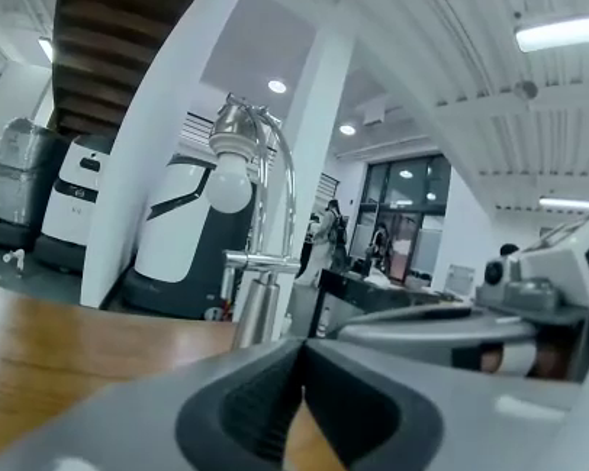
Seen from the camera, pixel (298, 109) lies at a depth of 1.15 m.
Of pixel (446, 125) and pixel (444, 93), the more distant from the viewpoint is pixel (446, 125).
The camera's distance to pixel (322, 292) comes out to 1.50 m.
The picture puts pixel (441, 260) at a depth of 4.68 m.
